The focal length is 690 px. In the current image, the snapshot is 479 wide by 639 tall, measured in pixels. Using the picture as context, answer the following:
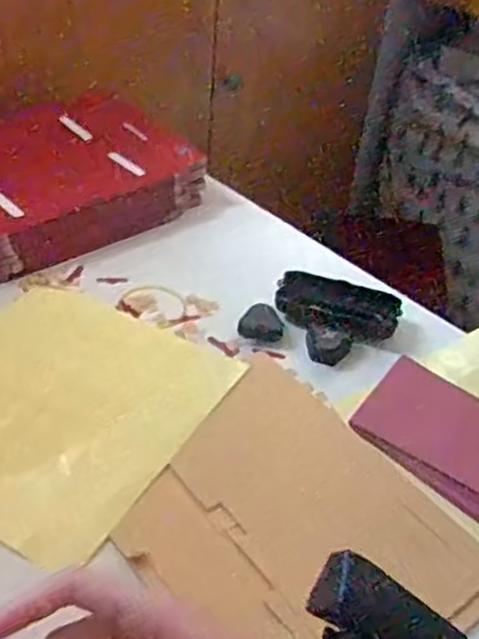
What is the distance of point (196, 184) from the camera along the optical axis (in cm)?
77.2

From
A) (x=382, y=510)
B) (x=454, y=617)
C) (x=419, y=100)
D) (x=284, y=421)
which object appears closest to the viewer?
(x=454, y=617)

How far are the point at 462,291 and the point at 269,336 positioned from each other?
1050 mm

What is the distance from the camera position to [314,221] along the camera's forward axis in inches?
68.13

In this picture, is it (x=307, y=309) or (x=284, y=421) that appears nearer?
(x=284, y=421)

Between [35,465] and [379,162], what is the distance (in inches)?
49.42

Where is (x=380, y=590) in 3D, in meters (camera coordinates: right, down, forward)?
(0.066, 0.127, 0.321)

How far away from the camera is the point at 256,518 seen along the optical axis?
459 millimetres

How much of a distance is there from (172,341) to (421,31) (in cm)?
108.8

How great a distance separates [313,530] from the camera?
17.82 inches

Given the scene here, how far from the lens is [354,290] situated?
0.641 meters

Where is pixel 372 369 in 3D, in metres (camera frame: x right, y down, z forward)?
(0.112, 0.043, 0.575)

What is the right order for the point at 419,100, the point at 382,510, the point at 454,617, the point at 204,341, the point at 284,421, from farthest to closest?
the point at 419,100
the point at 204,341
the point at 284,421
the point at 382,510
the point at 454,617

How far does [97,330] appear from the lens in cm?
59.3

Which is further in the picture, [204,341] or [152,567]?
[204,341]

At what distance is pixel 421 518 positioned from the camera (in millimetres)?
469

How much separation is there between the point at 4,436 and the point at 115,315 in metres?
0.154

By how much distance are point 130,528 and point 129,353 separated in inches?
6.49

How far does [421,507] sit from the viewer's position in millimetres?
477

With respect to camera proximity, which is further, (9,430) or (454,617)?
(9,430)

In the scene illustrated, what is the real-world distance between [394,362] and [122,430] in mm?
231

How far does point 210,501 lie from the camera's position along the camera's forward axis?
18.44 inches

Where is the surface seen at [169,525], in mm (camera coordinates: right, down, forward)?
(-46, 135, 452)
